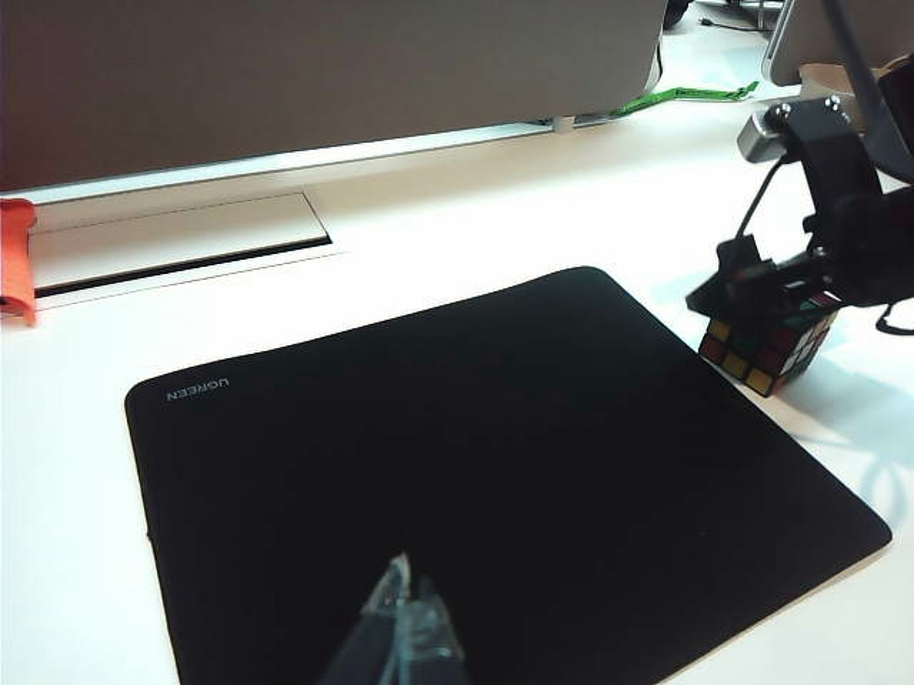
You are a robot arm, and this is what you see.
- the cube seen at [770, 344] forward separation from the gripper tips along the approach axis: 30.3 centimeters
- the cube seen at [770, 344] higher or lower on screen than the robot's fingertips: Higher
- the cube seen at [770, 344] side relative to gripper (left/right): Right
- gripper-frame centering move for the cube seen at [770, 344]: 20.0 centimeters right; 12.4 centimeters down
